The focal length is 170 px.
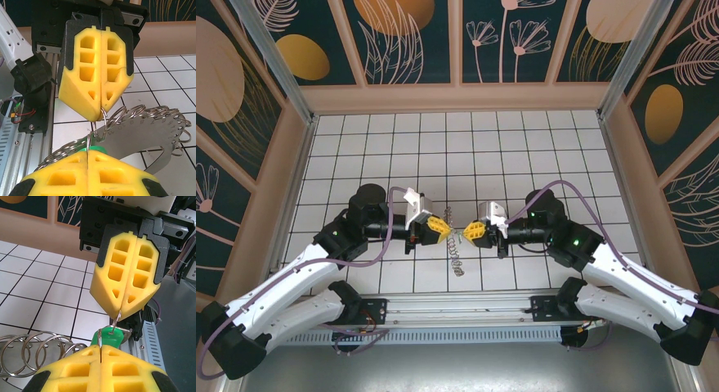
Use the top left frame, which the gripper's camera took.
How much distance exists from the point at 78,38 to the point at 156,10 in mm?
665

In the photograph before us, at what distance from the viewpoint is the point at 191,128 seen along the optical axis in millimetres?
449

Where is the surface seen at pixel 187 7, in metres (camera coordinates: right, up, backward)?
(0.338, 0.344, -0.679)

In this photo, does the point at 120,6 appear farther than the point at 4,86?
No

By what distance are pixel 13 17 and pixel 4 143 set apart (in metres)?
0.462

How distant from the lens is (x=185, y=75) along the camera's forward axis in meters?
0.622

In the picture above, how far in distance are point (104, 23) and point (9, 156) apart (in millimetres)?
362

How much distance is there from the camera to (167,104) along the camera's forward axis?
0.509 meters

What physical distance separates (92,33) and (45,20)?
0.149 feet

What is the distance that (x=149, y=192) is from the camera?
57 mm

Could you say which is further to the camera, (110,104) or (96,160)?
(110,104)

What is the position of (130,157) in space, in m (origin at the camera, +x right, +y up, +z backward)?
(0.069, -0.129, -0.381)

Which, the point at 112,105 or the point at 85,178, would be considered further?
the point at 112,105

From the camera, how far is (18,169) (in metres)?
0.345

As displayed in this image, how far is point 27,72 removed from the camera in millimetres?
366

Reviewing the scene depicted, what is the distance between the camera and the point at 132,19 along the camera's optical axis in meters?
0.160

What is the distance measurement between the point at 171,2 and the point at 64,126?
0.601 meters

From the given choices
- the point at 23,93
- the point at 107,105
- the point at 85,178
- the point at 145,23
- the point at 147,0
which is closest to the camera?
the point at 85,178

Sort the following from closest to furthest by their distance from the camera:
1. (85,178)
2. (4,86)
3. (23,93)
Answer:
(85,178) < (23,93) < (4,86)

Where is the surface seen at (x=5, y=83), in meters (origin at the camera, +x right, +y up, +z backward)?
(-0.309, 0.048, -0.551)

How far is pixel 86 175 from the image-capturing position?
0.216 feet

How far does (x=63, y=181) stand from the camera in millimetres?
72
